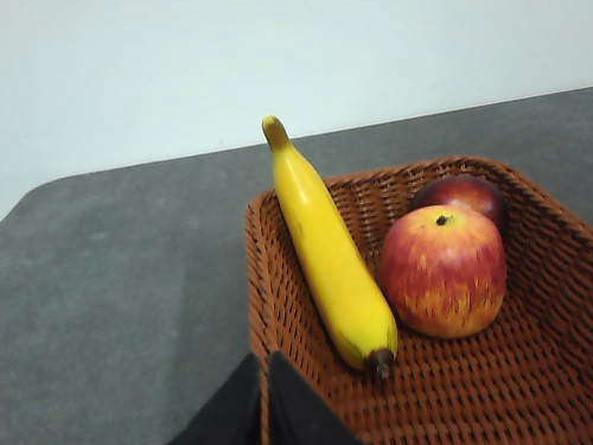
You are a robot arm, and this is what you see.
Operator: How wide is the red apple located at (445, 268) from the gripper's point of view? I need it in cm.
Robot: approx. 7.0 centimeters
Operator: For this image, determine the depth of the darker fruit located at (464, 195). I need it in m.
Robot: approx. 0.340 meters
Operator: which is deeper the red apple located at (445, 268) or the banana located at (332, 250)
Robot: the banana
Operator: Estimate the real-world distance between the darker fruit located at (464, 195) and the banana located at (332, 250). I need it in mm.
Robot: approx. 91 millimeters
